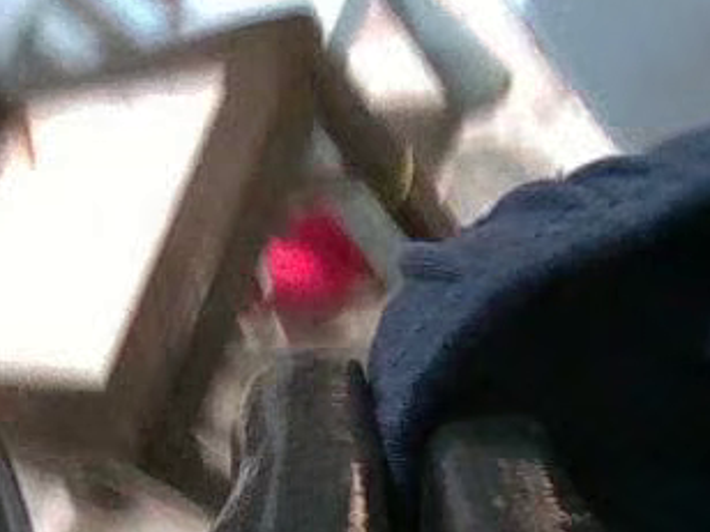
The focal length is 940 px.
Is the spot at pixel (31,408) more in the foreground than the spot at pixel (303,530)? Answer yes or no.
No
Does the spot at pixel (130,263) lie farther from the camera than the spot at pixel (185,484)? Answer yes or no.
Yes
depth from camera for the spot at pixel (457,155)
I'd say 119.1 cm.
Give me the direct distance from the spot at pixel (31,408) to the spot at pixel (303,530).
It comes to 68.9 cm.
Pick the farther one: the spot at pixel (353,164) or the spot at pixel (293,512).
The spot at pixel (353,164) is the more distant one.
